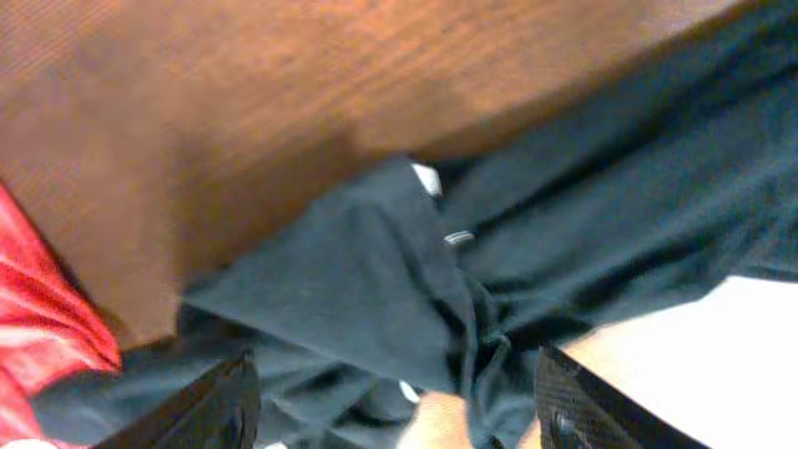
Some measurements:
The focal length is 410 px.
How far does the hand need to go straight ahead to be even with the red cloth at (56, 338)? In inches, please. 5 inches.
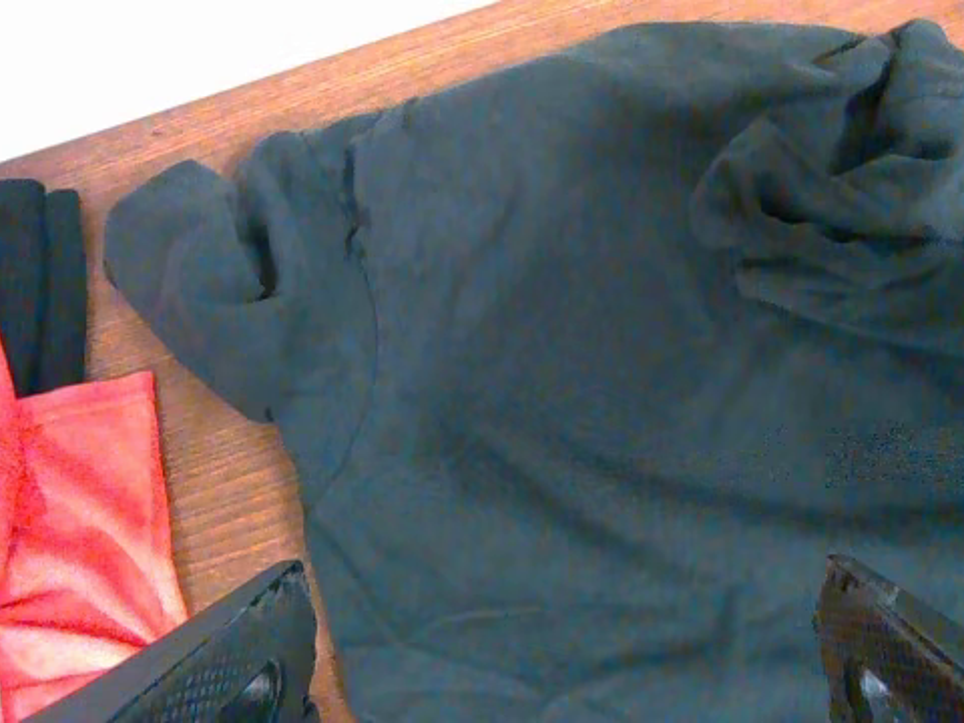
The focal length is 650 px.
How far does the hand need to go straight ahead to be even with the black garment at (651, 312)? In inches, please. 9 inches.
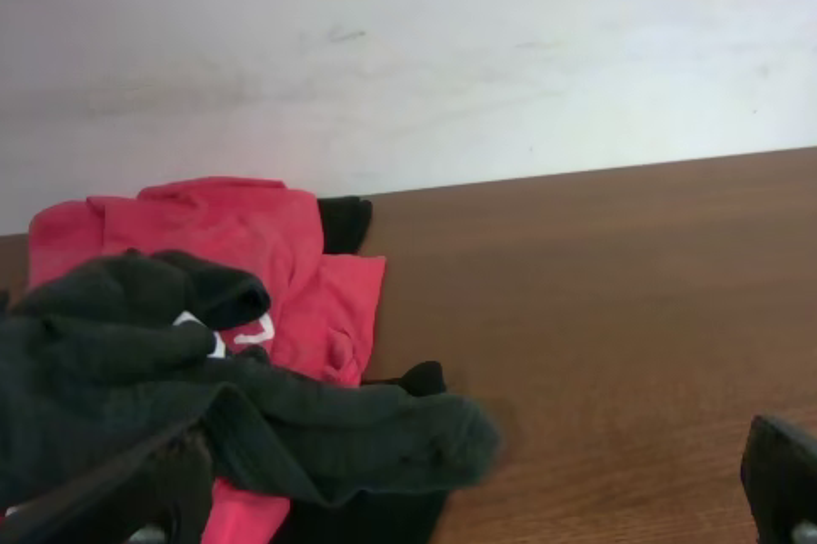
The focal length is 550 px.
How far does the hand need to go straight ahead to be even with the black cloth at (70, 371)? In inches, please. 5 inches.
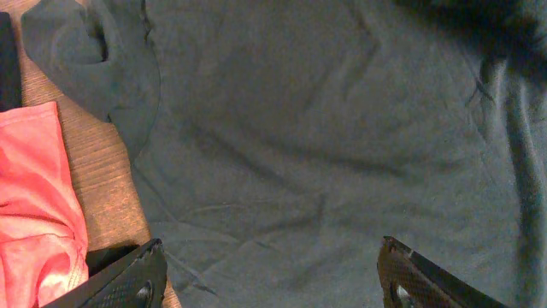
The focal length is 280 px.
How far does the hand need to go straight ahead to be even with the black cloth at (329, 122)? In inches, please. 8 inches.
